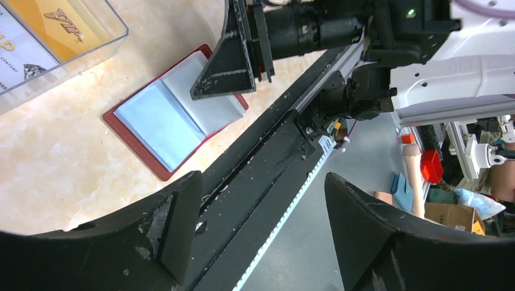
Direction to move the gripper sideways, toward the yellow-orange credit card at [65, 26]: left.
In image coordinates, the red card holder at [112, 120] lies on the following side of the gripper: left.
